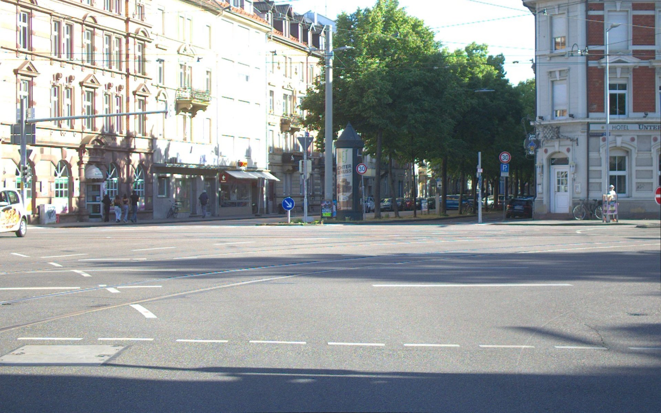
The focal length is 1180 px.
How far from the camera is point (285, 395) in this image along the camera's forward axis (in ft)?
27.4

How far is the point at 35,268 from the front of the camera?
1999 cm

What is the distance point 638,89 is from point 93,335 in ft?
164

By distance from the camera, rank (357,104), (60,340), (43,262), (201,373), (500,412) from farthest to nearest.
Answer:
(357,104), (43,262), (60,340), (201,373), (500,412)

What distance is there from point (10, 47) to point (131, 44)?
47.5 feet

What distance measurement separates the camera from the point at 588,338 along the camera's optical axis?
1162cm

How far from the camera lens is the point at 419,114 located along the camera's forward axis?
68156 mm

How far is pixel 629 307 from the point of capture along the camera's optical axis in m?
14.4

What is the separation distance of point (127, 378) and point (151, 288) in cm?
749

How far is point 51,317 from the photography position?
41.6ft

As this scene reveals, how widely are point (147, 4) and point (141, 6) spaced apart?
80cm

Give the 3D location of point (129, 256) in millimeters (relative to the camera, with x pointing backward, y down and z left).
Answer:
(-23478, 1077, 3952)

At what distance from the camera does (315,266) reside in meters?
20.6

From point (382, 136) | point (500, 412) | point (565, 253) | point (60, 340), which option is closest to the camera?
point (500, 412)

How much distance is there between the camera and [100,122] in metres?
69.4

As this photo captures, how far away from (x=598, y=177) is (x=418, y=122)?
13915 mm

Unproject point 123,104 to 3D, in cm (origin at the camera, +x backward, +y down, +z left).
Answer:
(-7183, -595, 1247)

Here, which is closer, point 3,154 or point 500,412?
point 500,412

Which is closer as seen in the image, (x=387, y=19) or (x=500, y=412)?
(x=500, y=412)

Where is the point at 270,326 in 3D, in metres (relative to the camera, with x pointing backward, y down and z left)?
(-12.14, 1.27, 0.60)

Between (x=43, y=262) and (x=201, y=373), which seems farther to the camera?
(x=43, y=262)

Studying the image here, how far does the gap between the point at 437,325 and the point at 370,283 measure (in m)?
4.91

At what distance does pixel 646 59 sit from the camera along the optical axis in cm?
5713
